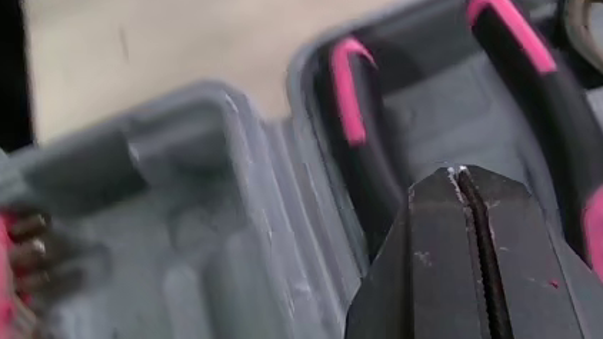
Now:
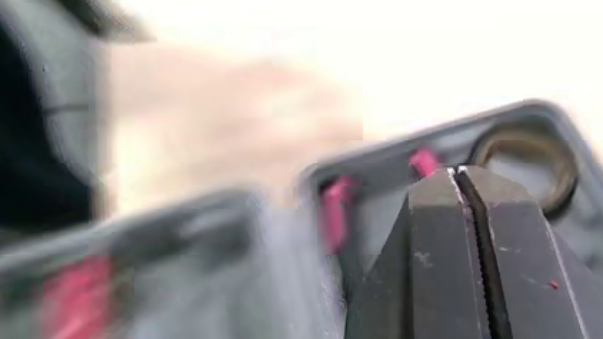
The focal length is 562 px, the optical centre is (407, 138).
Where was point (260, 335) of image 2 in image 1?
[249, 309]
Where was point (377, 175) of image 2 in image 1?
[414, 48]
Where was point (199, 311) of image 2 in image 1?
[159, 275]
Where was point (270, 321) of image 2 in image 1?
[263, 286]
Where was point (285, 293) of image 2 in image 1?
[277, 245]
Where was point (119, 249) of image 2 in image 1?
[35, 191]
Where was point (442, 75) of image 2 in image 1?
out of view
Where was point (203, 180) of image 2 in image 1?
[163, 83]
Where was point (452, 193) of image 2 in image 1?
on the gripper
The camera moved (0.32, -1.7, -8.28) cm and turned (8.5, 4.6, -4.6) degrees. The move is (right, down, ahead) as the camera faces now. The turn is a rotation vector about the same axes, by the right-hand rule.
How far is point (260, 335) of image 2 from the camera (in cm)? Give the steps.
Same point in image 1: (249, 309)
Lens distortion: small
Corrected for the turn = (249, 309) rotated by (-8.5, -4.6, 4.6) degrees = (170, 395)
Disparity in x = 170 - 260 = -90 px
Pixels from centre = 170 - 407 = -237 px
Depth = (focal length * move right - pixels from centre * move ahead) / disparity = (562 * 0.32 - (-237) * (-8.28)) / (-90) = (179.84 - 1962.36) / (-90) = -1782.52 / (-90) = 19.8 cm
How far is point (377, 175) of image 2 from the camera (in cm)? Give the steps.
Same point in image 1: (414, 48)
Lens distortion: small
Corrected for the turn = (414, 48) rotated by (-8.5, -4.6, 4.6) degrees = (373, 131)
Disparity in y = 131 - 175 = -44 px
Pixels from centre = 131 - 138 = -7 px
Depth = (focal length * move down - pixels from centre * move ahead) / disparity = (562 * (-1.7) - (-7) * (-8.28)) / (-44) = (-955.4 - 57.96) / (-44) = -1013.36 / (-44) = 23.0 cm
